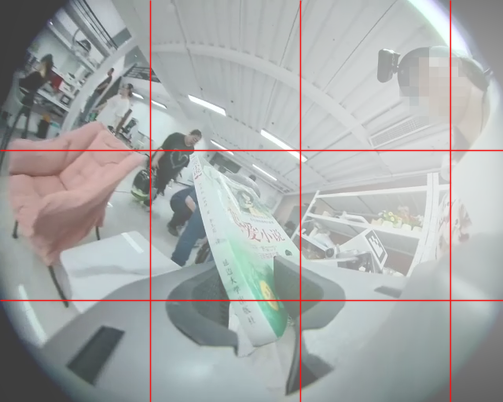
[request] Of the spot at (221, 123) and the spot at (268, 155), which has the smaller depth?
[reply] The spot at (221, 123).
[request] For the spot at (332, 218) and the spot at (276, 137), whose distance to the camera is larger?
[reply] The spot at (276, 137).
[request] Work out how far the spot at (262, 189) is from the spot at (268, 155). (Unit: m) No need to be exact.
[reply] 1.7 m.
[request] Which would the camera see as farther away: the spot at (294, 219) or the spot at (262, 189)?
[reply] The spot at (262, 189).
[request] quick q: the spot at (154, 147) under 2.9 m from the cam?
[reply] No.
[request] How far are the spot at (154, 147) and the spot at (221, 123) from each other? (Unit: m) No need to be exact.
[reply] 3.0 m.
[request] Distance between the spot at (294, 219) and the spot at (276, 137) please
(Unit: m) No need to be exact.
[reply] 2.2 m.
